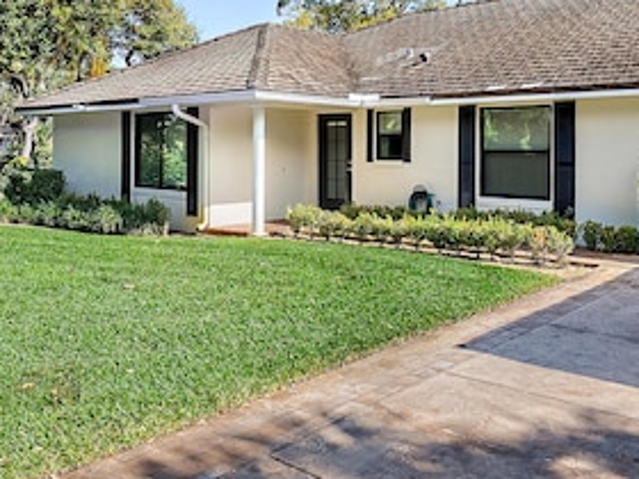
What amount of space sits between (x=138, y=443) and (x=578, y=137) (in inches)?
378

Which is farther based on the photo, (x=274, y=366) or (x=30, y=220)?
(x=30, y=220)

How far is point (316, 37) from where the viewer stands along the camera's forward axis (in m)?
17.1

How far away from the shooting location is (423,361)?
5.88 metres

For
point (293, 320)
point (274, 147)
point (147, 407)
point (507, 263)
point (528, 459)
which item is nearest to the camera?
point (528, 459)

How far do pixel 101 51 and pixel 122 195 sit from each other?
32.6 feet

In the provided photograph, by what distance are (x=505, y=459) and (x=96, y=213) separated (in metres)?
11.8

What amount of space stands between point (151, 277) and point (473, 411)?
17.9ft

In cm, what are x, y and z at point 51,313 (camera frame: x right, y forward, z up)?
(-269, 733, -71)

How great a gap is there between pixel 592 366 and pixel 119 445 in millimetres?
3599

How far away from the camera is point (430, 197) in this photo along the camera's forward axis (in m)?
13.3

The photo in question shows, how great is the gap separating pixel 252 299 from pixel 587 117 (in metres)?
6.99

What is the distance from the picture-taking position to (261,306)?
24.6ft

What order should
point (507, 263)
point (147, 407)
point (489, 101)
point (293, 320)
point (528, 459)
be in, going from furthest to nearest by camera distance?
point (489, 101) > point (507, 263) > point (293, 320) > point (147, 407) > point (528, 459)

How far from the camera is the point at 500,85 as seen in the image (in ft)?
40.1

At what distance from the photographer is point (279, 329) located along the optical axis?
6616 millimetres

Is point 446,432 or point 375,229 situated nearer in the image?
point 446,432

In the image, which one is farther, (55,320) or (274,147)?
(274,147)

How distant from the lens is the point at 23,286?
861 centimetres

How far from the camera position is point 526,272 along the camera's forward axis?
30.9 ft

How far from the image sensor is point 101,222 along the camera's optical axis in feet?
46.1

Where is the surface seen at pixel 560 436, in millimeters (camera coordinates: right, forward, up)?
(1452, 4341, -1165)

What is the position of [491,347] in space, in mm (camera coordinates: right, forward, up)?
(1508, 6223, -920)
